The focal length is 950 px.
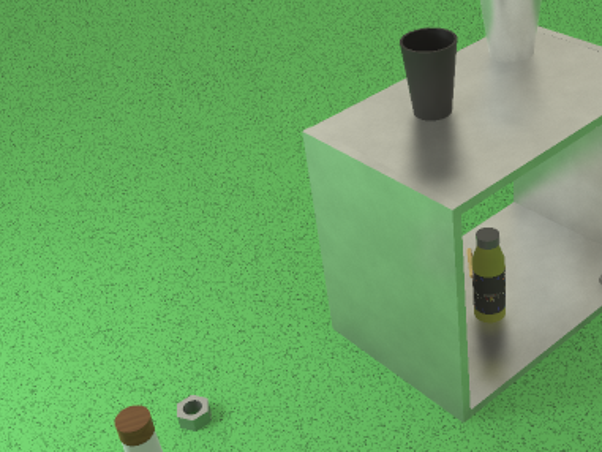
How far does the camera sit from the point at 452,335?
3.507 ft

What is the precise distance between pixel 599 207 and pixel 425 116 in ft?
1.20

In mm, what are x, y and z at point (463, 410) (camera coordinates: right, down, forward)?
(194, 219, 1129)

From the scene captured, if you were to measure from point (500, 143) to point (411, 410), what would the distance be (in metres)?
0.35

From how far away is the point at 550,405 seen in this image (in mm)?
1144

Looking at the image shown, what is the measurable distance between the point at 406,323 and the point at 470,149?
23.0 cm

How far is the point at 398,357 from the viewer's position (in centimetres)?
119.5

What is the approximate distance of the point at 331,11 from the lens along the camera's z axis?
218.4 centimetres

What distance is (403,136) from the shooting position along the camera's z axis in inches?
42.78

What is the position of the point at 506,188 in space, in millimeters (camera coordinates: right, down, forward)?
(333, -60, 1521)

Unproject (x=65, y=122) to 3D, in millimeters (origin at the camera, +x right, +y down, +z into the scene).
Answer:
(-466, -206, 1907)

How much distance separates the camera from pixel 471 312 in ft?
4.20

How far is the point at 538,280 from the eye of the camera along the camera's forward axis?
1311 millimetres

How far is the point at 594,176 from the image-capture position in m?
1.30

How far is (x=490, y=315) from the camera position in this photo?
4.096 ft
